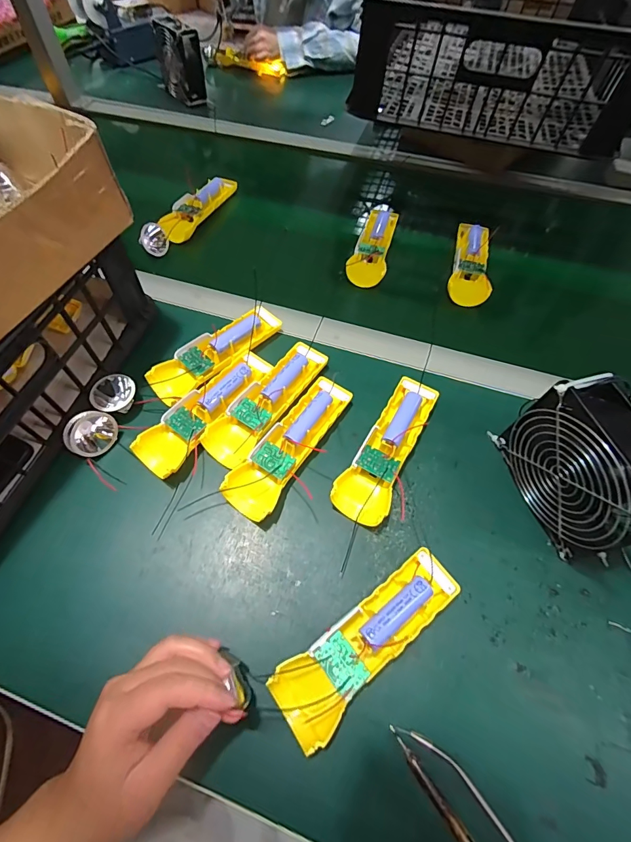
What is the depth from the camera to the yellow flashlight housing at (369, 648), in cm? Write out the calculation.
Edge pixels: (434, 555), (287, 724)
Real size parallel to the image plane ≈ 17.4 cm
Size in pixels = √((434 - 287)² + (724 - 555)²) = 224 px
Focal length ≈ 390 px
Depth = focal length × real size / size in pixels = 390 × 17.4 / 224 = 30.3 cm
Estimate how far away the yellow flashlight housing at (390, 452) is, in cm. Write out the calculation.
Edge pixels: (415, 381), (350, 520)
Real size parallel to the image plane ≈ 15.5 cm
Size in pixels = √((415 - 350)² + (520 - 381)²) = 153 px
Depth = focal length × real size / size in pixels = 390 × 15.5 / 153 = 39.5 cm
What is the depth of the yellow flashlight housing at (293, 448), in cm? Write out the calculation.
Edge pixels: (330, 380), (237, 511)
Real size parallel to the image plane ≈ 16.1 cm
Size in pixels = √((330 - 237)² + (511 - 380)²) = 161 px
Depth = focal length × real size / size in pixels = 390 × 16.1 / 161 = 39.0 cm
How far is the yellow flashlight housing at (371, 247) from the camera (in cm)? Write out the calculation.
Edge pixels: (392, 210), (356, 287)
Real size parallel to the image plane ≈ 12.2 cm
Size in pixels = √((392 - 356)² + (287 - 210)²) = 85 px
Depth = focal length × real size / size in pixels = 390 × 12.2 / 85 = 56.0 cm
